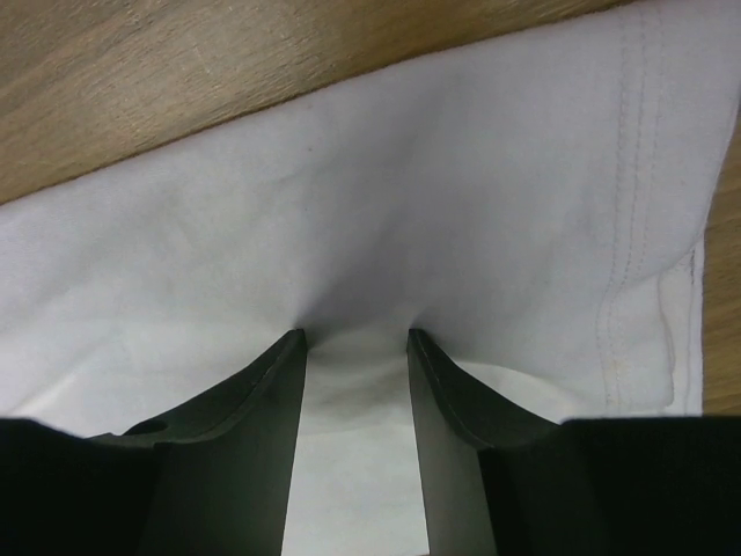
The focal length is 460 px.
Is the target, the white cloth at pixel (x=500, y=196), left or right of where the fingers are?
Right
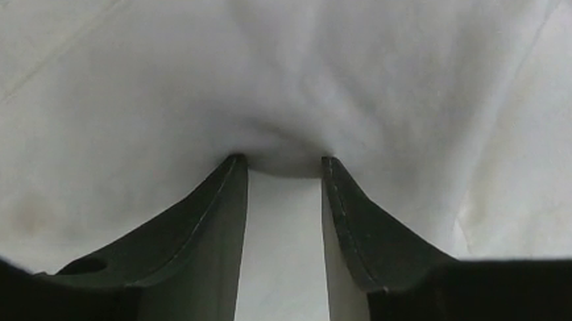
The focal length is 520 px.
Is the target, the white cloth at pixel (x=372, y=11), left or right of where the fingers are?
Right
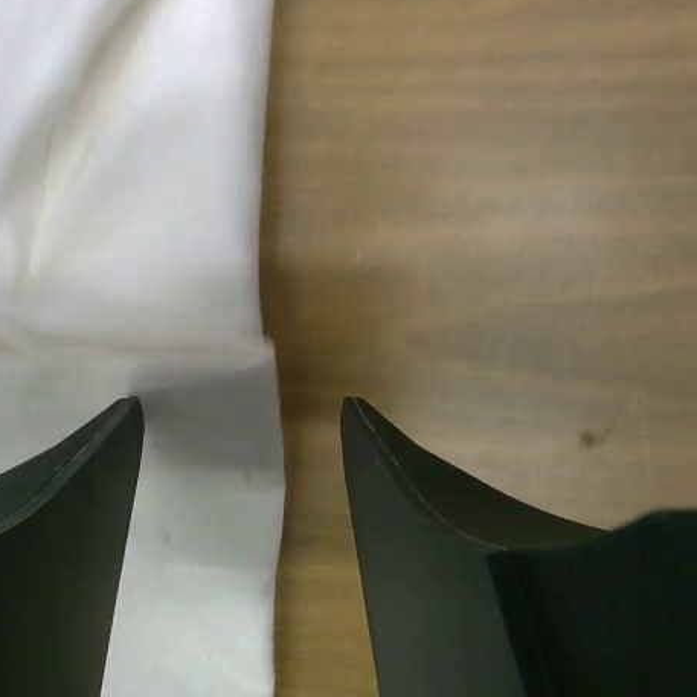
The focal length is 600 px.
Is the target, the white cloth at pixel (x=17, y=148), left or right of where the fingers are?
Left
